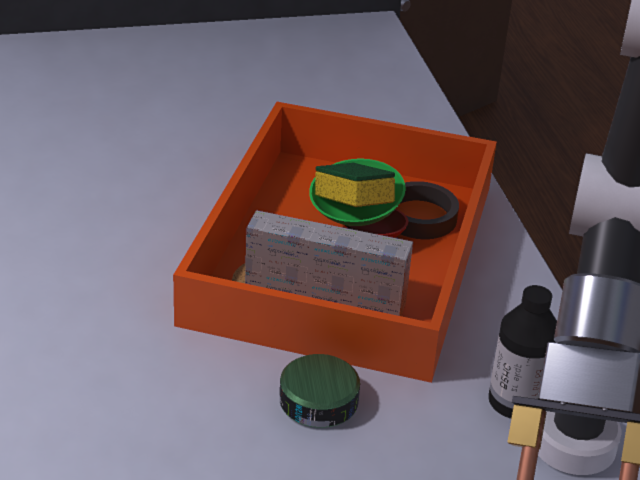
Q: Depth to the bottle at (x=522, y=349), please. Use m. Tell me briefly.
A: Approximately 1.33 m.
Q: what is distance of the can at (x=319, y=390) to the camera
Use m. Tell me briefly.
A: 1.36 m from the camera.
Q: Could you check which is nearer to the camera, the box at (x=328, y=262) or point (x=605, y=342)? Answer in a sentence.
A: The closer one is point (x=605, y=342).
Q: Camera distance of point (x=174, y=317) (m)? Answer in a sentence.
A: It's 1.48 m away.
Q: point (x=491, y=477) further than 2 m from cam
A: No
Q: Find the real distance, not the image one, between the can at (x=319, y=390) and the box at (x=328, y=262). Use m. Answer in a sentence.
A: The distance is about 0.18 m.
